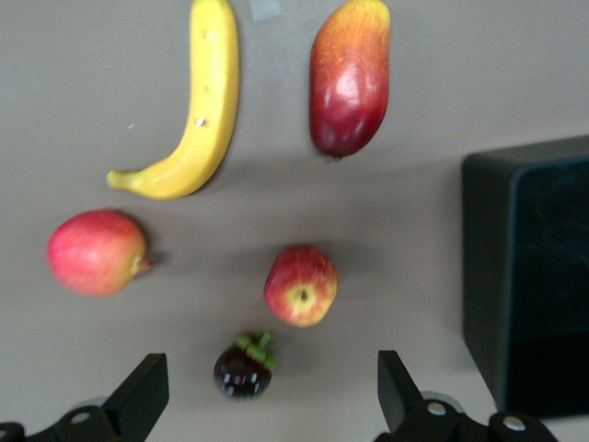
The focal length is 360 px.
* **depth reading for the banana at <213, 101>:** 28.7 centimeters
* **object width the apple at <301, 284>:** 6.4 centimeters
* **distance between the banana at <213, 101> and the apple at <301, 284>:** 17.1 centimeters
